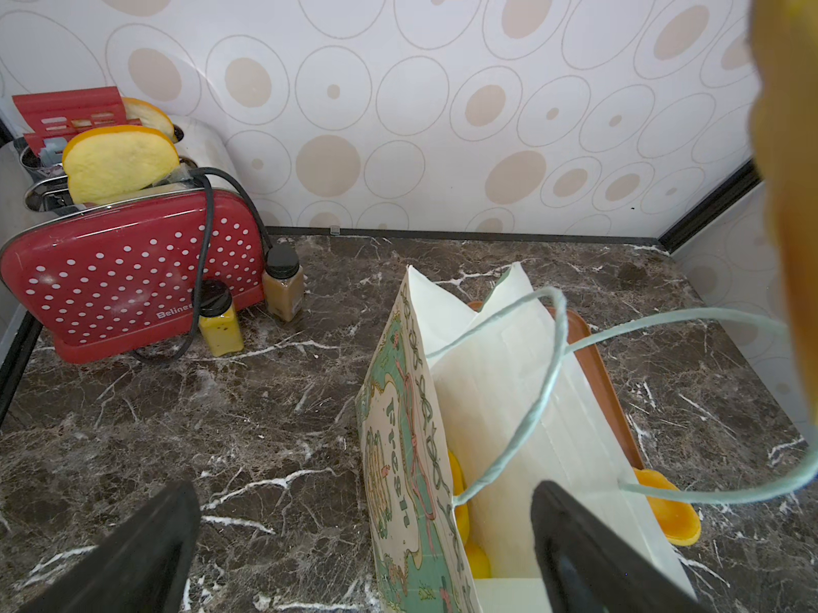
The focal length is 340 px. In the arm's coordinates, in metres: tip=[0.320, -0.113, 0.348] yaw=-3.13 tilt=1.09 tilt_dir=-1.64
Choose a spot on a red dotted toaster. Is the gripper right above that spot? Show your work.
Red dotted toaster: pixel (96, 266)
Going straight down, the gripper lands at: (312, 549)
Error right in the picture: about -0.233 m
Error up in the picture: about 0.213 m
Picture right, in the arm's axes = (cos(yaw), sin(yaw)) = (cos(-3.13), sin(-3.13)) = (-1.000, -0.012)
Picture up, in the arm's axes = (-sin(yaw), cos(yaw)) = (0.012, -1.000)
Move = error right * picture right + error up * picture up = -0.233 * (-1.000, -0.012) + 0.213 * (0.012, -1.000) = (0.236, -0.210) m
Goal = tip + move = (0.320, -0.113) + (0.236, -0.210) = (0.556, -0.323) m
Distance to move = sqrt(0.236^2 + (-0.210)^2) = 0.316 m
Lined up (within 0.02 m)? 0.316 >= 0.02, so no
